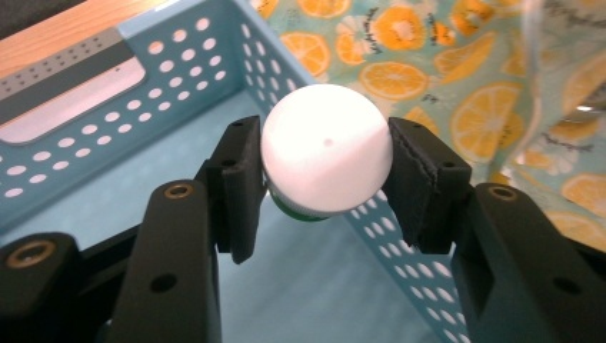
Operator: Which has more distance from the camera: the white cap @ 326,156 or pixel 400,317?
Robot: Looks like pixel 400,317.
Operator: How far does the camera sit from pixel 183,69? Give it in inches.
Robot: The camera is 7.7 in from pixel 183,69.
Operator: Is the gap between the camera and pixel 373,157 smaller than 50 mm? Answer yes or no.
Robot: No.
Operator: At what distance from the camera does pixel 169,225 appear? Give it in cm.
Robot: Pixel 169,225 sits about 6.5 cm away.
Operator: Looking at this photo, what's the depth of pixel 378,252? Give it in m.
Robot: Somewhere near 0.201 m.
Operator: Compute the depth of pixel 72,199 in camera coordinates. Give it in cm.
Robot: Roughly 21.1 cm from the viewpoint.
